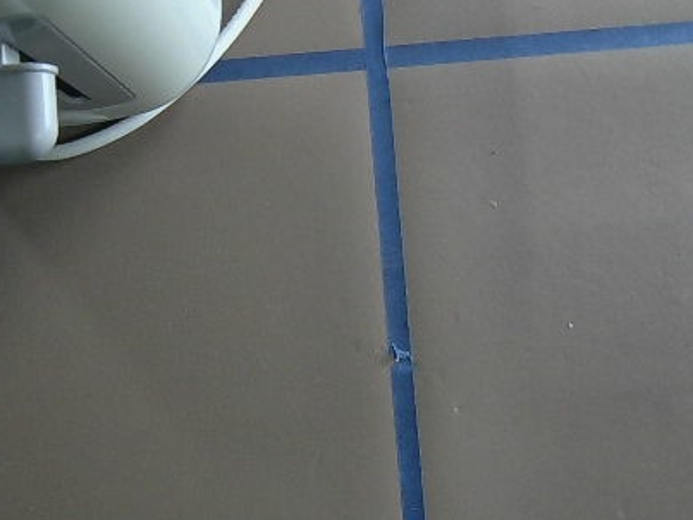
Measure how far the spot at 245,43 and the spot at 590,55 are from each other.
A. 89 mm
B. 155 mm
B
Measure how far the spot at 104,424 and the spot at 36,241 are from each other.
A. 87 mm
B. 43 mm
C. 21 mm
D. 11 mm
A
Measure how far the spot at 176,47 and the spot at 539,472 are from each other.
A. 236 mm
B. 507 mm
A
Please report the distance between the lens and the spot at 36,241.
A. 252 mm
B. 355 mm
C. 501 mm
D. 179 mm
B
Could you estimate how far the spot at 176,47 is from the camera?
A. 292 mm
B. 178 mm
A
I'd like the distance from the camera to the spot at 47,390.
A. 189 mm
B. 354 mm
B
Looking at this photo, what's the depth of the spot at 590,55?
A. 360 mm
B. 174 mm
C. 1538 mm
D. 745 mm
A
